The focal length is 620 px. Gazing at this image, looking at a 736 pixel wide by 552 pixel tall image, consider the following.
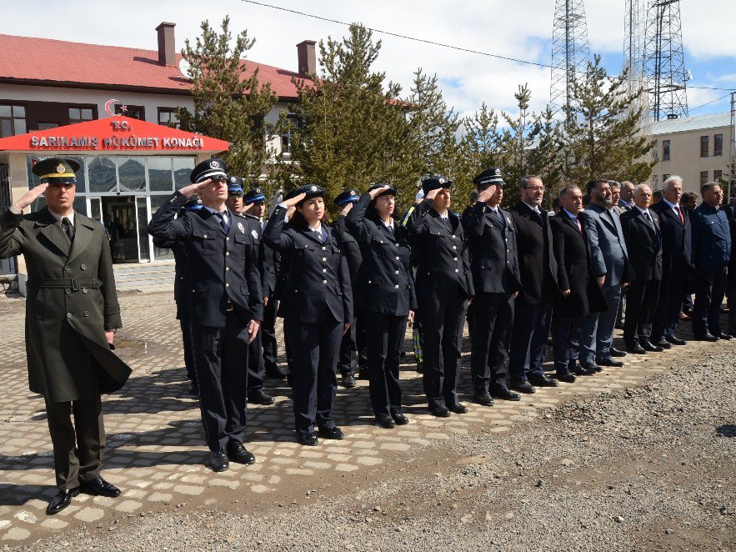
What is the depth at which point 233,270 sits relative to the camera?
14.6 ft

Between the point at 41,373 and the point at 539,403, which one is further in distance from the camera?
the point at 539,403

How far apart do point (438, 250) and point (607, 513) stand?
2.58 meters

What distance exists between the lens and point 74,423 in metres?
4.18

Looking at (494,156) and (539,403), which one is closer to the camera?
(539,403)

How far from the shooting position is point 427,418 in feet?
17.8

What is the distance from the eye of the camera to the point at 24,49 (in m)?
30.5

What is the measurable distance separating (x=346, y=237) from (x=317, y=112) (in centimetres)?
1479

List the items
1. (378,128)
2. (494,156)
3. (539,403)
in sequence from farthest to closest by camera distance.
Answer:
1. (494,156)
2. (378,128)
3. (539,403)

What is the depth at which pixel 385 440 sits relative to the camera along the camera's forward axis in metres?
4.86

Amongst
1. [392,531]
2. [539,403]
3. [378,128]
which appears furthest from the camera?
[378,128]

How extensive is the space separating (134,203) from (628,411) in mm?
19775

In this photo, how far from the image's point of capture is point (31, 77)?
2739 centimetres

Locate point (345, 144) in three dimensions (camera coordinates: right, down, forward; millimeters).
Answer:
(-749, -4348, 20660)

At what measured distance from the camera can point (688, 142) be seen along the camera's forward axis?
178ft

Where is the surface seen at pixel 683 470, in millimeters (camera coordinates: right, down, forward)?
(2056, 1271, 4121)

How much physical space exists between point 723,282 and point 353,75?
16.8 meters

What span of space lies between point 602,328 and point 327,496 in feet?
14.9

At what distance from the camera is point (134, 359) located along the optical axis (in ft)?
27.3

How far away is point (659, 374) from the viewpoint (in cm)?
665

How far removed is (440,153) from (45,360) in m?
23.9

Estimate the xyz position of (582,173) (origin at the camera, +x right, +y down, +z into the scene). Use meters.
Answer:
(9.58, -4.61, 28.14)

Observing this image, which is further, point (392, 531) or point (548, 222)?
point (548, 222)
